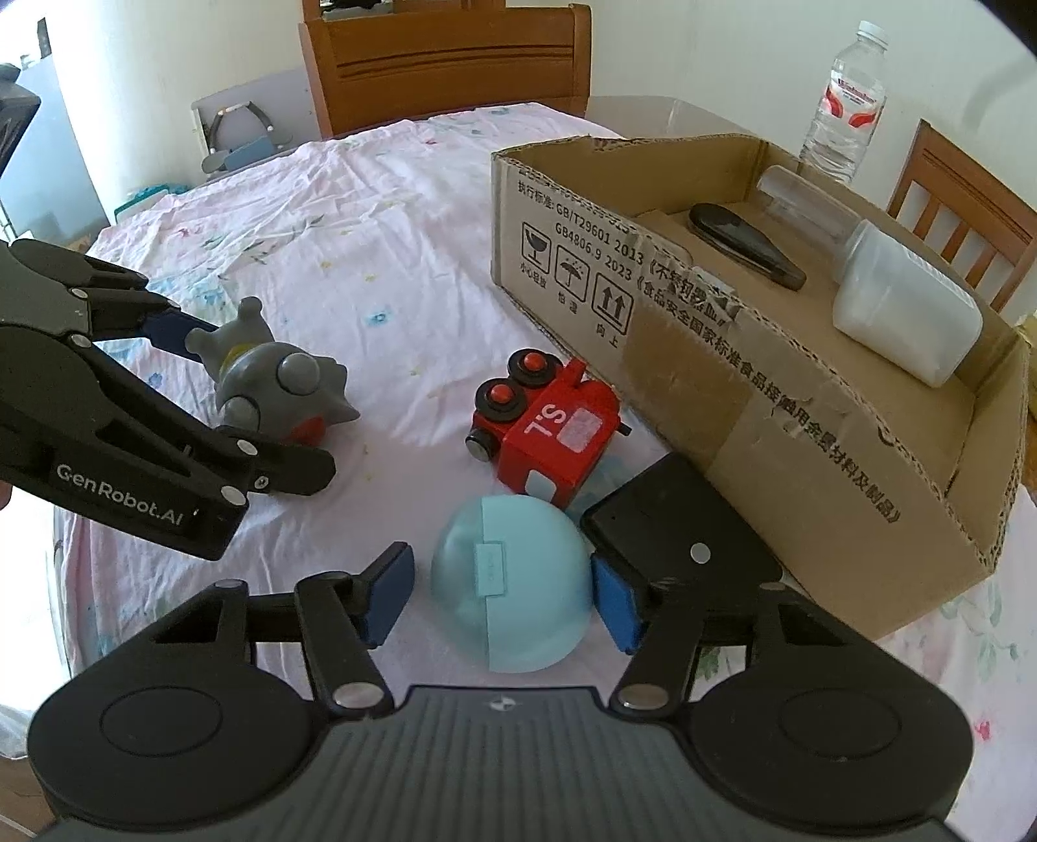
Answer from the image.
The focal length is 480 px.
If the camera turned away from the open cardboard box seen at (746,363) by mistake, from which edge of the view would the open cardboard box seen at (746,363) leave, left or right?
right
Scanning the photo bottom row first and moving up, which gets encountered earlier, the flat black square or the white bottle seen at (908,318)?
the flat black square
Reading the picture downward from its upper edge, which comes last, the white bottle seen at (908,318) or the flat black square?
the flat black square
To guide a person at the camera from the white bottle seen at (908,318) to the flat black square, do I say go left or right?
left
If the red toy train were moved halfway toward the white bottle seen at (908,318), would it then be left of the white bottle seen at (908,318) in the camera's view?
yes
